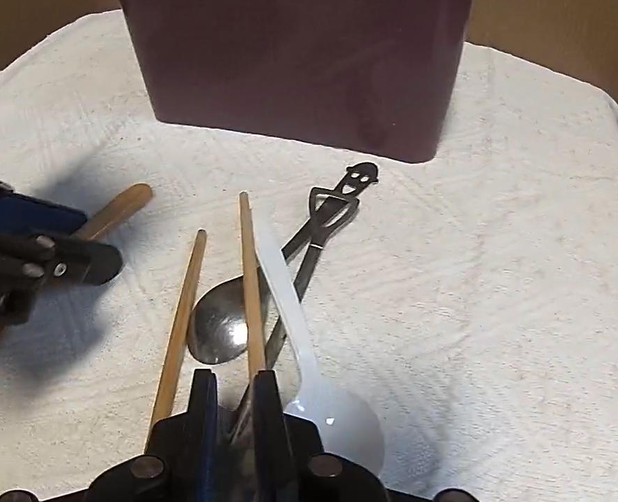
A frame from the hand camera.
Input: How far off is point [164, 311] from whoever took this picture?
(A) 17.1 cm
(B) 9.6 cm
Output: A
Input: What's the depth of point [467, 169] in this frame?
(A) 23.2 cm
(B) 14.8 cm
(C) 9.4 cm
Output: A
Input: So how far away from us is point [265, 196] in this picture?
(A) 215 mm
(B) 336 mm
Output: A
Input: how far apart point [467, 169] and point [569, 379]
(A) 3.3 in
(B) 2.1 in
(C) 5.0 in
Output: C
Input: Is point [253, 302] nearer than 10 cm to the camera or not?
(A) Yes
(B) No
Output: B
